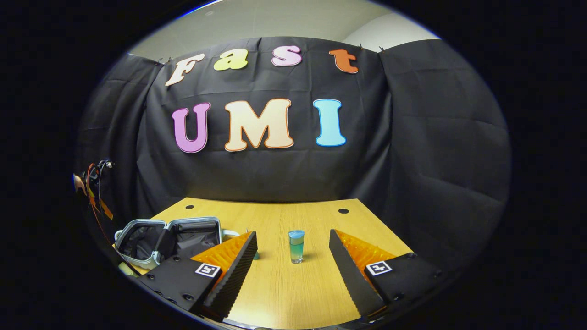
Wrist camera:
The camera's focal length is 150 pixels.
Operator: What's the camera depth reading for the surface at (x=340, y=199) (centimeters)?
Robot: 87.5
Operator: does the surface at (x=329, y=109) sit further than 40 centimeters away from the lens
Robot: Yes
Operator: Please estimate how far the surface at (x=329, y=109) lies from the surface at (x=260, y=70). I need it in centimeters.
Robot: 53.5
